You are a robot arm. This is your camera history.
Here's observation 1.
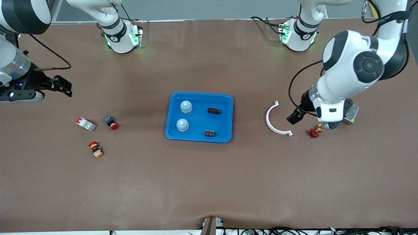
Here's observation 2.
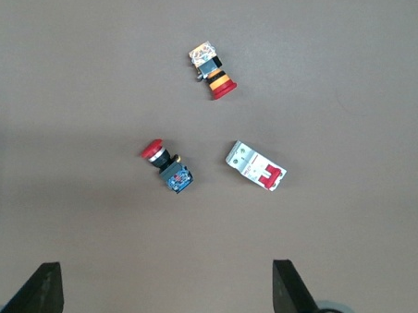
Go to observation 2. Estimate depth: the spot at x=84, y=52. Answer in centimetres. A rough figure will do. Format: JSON {"estimate_cm": 50}
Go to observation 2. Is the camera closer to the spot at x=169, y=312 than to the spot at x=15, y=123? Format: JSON {"estimate": false}
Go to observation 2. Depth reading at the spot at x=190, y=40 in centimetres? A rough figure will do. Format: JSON {"estimate_cm": 51}
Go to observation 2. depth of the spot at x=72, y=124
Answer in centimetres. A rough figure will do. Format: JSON {"estimate_cm": 51}
